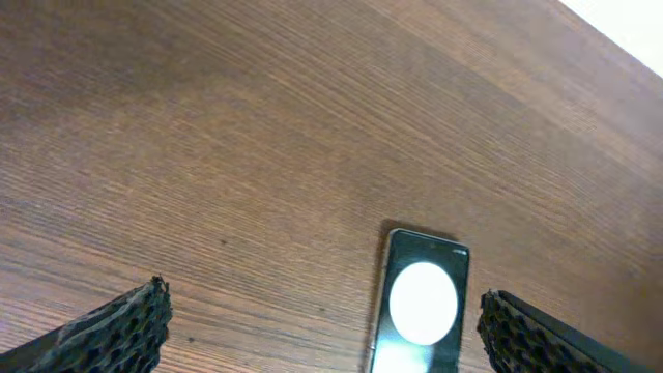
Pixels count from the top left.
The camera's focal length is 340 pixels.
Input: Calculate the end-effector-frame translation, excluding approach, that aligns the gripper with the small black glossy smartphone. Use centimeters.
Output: right 6.1 centimeters; down 11.6 centimeters
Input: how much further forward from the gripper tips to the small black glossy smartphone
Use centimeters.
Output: 10.1 centimeters
